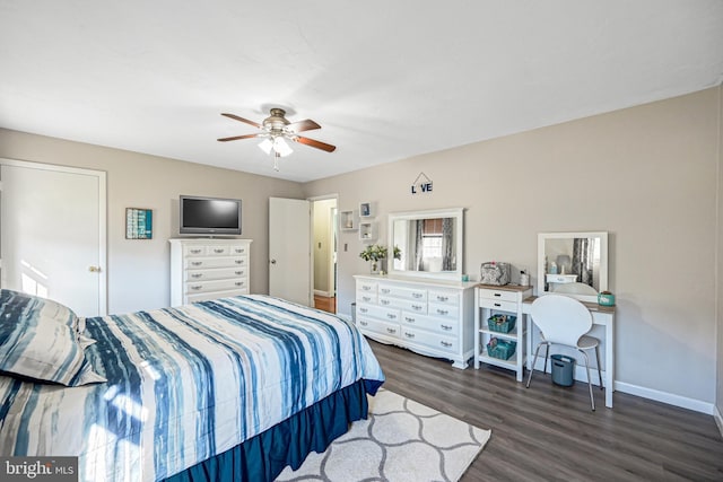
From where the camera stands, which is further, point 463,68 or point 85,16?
point 463,68

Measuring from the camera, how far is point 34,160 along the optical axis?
3.17m

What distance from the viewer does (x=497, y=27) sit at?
1.63 meters

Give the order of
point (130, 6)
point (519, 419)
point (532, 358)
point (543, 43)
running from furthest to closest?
point (532, 358) → point (519, 419) → point (543, 43) → point (130, 6)

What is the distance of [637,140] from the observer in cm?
255

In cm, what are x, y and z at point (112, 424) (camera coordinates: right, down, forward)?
(-99, 73, 120)

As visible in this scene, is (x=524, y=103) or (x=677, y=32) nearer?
(x=677, y=32)

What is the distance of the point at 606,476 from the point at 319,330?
1822 mm

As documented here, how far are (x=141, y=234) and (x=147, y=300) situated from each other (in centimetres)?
86

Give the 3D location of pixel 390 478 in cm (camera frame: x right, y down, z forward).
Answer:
(16, 130, 167)

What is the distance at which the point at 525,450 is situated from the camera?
190cm

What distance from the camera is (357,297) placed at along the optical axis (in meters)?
4.11

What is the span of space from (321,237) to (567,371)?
523 cm

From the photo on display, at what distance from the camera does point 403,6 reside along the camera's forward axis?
4.86ft

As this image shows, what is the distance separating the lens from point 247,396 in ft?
5.15

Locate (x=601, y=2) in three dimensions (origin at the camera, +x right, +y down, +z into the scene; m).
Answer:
(1.16, -1.15, 1.46)

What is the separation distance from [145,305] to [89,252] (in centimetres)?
88

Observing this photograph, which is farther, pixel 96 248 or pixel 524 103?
pixel 96 248

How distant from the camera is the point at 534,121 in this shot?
287 centimetres

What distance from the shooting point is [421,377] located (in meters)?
2.91

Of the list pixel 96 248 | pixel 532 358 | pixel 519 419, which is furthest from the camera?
pixel 96 248

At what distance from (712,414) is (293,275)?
493 cm

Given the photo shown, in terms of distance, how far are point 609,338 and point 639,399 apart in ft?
2.02
